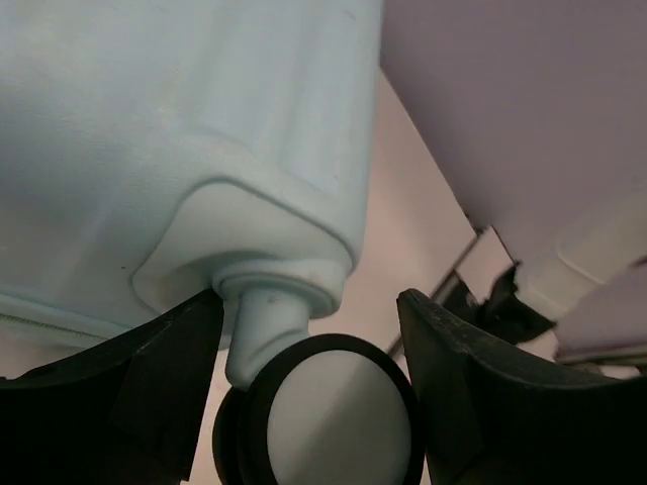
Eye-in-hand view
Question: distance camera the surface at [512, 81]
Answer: It's about 633 mm away.

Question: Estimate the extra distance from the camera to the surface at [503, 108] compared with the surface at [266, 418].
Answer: 560 mm, approximately.

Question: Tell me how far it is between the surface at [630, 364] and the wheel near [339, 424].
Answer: I get 718 mm.

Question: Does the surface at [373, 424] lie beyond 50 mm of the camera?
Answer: Yes

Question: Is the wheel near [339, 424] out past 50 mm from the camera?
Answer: Yes

